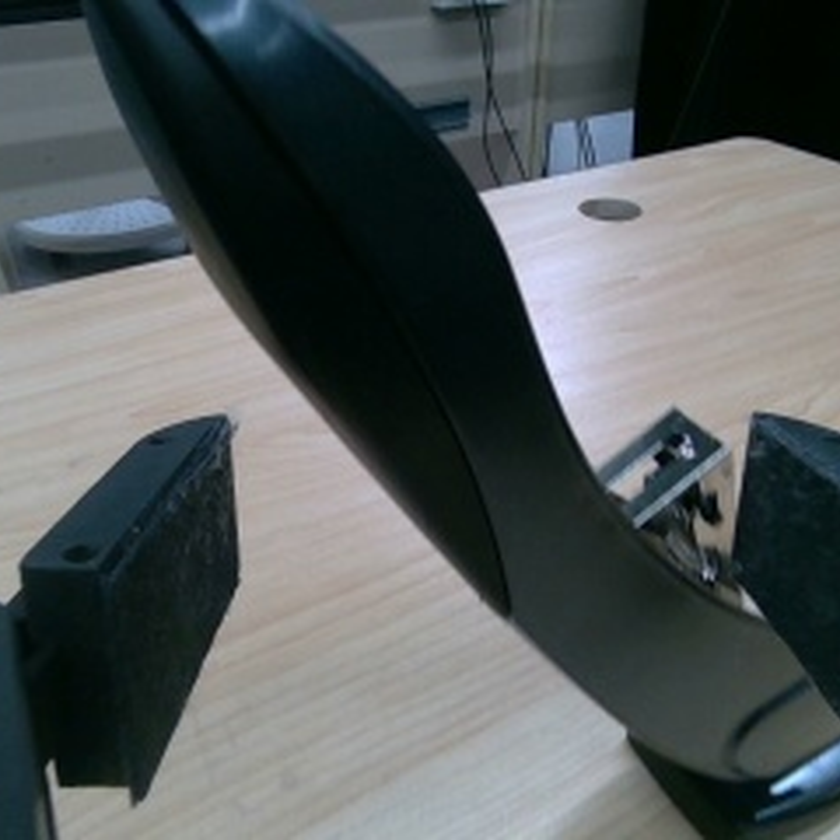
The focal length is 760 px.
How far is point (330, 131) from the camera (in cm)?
6.4
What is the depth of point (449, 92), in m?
1.585
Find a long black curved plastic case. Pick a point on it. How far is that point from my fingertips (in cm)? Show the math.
Where the fingertips would meet: pixel (475, 469), depth ~ 11.4 cm
Long black curved plastic case: pixel (320, 194), depth ~ 6.5 cm
Ahead = object depth - fingertip depth = 6.5 - 11.4 = -4.9 cm
Right of the fingertips ~ -1.7 cm
Down from the fingertips ~ -2.7 cm
Straight-line distance = sqrt(ahead**2 + right**2 + down**2) = sqrt((-4.9)**2 + (-1.7)**2 + (-2.7)**2) = 5.8 cm
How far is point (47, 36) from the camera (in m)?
1.230
